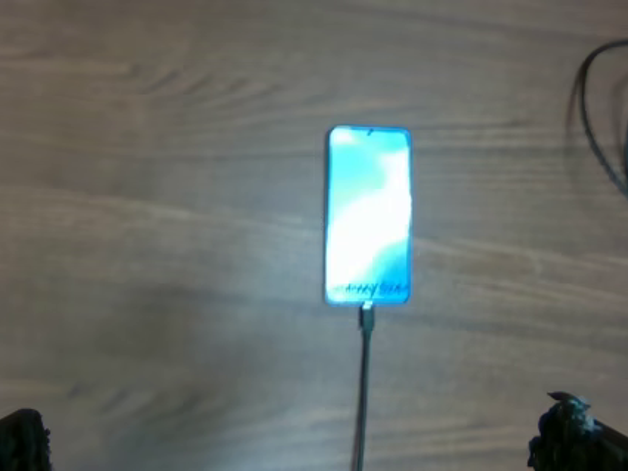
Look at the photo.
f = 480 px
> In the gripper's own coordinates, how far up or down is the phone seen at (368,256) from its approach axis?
10.7 centimeters down
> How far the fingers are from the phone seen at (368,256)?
34.3 centimeters
